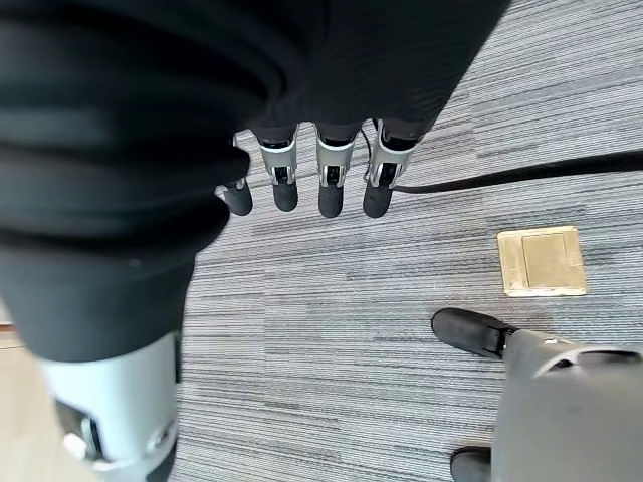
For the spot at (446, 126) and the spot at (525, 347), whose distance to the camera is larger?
The spot at (446, 126).

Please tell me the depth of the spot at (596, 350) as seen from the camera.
17.7 cm.

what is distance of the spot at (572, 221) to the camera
47.7 cm.

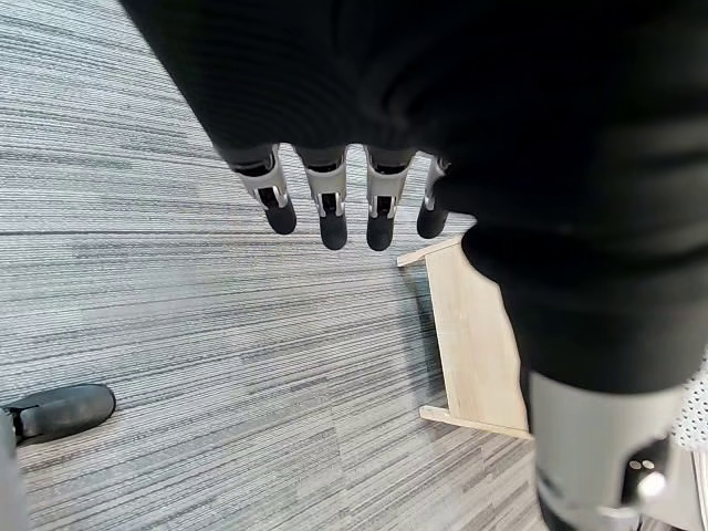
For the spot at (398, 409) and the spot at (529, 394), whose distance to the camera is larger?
The spot at (398, 409).

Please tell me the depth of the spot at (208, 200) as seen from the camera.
56.4 cm.

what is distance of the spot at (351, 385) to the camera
68.0 cm.

